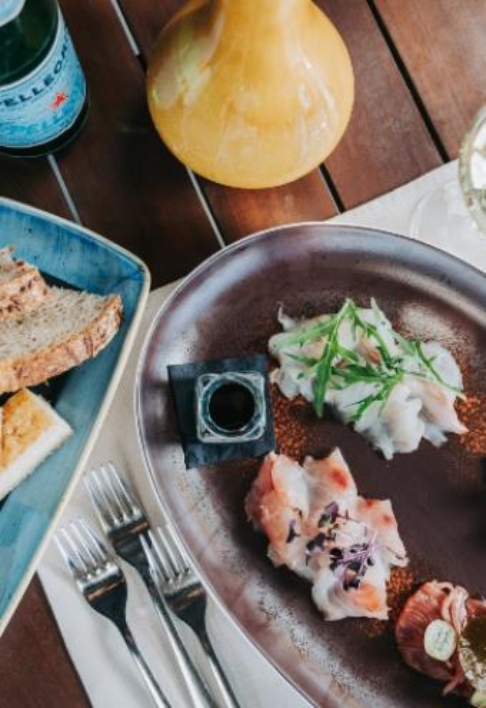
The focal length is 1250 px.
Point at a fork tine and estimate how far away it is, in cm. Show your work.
Position in the image: (99, 499)
Edge pixels: (89, 472), (109, 527)
Apparent span = √((109 - 89)² + (527 - 472)²) = 59 px
True span ≈ 3.0 cm
Distance = focal length · true span / apparent span = 1250 · 3.0 / 59 = 63.6 cm
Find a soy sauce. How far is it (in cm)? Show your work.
Position in the image: (232, 406)
Edge pixels: (226, 429), (237, 384)
Apparent span = √((237 - 226)² + (429 - 384)²) = 46 px
True span ≈ 2.4 cm
Distance = focal length · true span / apparent span = 1250 · 2.4 / 46 = 65.2 cm
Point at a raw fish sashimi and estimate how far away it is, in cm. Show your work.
Position in the image: (370, 376)
Edge pixels: (275, 335), (465, 428)
Apparent span = √((465 - 275)² + (428 - 335)²) = 212 px
True span ≈ 11.1 cm
Distance = focal length · true span / apparent span = 1250 · 11.1 / 212 = 65.4 cm
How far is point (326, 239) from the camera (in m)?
0.66
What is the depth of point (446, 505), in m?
0.66
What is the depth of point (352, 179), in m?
0.68
